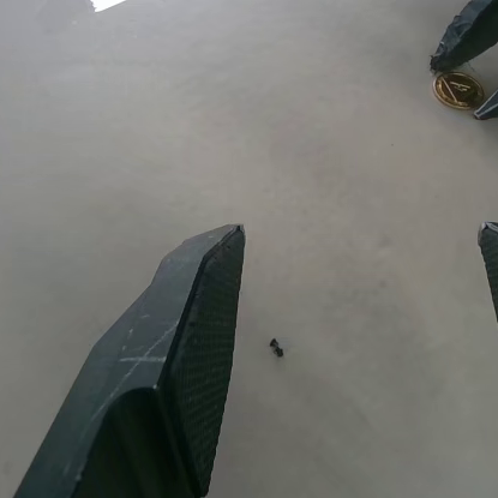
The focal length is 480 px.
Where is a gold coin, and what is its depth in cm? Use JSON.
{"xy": [456, 90], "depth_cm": 21.3}
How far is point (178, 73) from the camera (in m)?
0.203
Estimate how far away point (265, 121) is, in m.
0.193
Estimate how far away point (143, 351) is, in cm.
6.2
